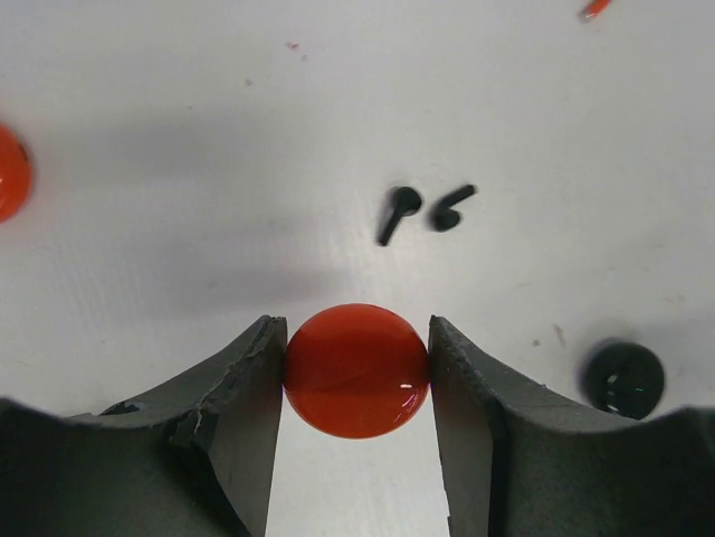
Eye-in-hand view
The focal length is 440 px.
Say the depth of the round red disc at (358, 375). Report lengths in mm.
140 mm

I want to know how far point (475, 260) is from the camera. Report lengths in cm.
24.2 cm

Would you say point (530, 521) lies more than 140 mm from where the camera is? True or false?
false

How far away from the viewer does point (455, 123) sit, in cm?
23.0 cm

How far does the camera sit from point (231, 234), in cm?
21.2 cm

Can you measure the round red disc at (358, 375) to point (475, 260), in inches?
5.0 in

